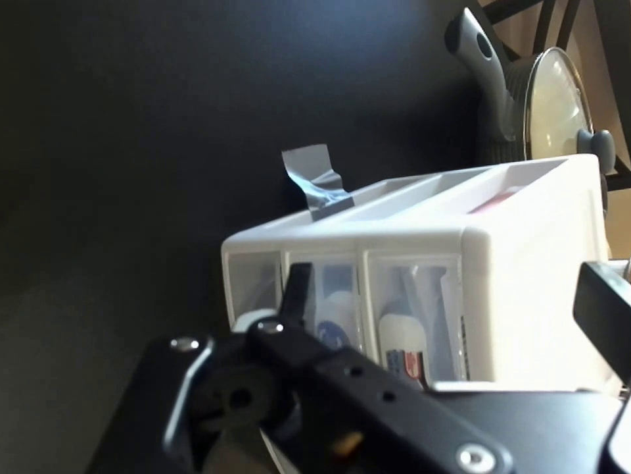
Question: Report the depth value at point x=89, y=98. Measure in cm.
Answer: It's about 25.4 centimeters away.

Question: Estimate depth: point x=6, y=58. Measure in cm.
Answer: I'd estimate 23.0 centimeters.

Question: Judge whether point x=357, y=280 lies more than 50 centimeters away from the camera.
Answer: No.

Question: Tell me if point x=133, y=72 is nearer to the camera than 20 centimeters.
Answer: No.

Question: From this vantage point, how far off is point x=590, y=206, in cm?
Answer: Somewhere near 30.5 centimeters.

